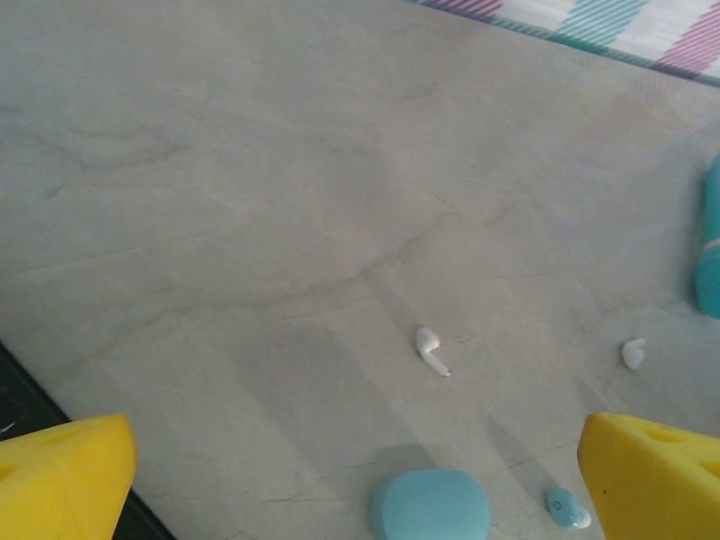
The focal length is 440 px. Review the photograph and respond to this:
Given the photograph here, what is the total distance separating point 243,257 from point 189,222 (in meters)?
0.040

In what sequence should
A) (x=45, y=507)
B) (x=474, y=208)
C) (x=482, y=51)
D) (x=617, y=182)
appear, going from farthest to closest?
(x=482, y=51)
(x=617, y=182)
(x=474, y=208)
(x=45, y=507)

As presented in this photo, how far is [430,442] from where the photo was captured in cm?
25.7

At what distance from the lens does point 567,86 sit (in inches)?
19.20

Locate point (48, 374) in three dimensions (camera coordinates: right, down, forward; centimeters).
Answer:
(-14.9, 5.0, 21.3)

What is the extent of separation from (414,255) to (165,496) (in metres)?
0.207

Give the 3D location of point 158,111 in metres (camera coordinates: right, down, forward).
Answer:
(-0.135, -0.110, 0.302)

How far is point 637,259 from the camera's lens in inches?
15.36

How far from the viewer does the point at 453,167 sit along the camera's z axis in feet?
1.211

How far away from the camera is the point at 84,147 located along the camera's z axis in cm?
27.3

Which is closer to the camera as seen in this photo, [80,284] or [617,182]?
[80,284]

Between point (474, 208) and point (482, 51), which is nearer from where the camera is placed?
point (474, 208)

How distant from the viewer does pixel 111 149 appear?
278 mm

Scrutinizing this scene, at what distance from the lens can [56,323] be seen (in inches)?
8.83

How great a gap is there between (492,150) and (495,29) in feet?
0.640

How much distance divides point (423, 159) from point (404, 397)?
0.195 metres

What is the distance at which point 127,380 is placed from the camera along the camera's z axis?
22.3 cm
